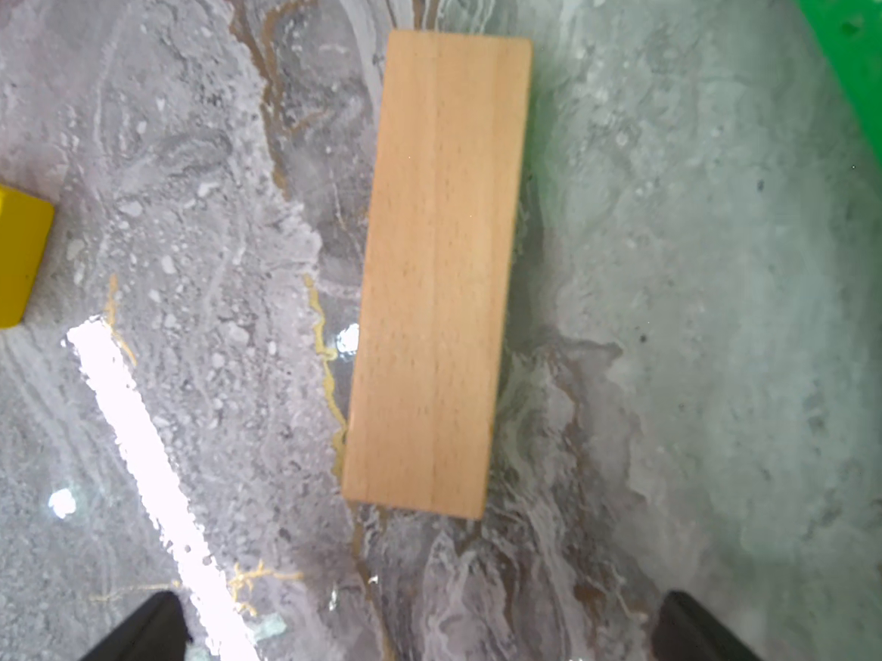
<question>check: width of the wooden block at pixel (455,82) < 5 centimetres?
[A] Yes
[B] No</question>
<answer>A</answer>
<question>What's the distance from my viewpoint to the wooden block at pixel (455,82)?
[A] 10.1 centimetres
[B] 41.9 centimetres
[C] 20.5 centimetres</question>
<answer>A</answer>
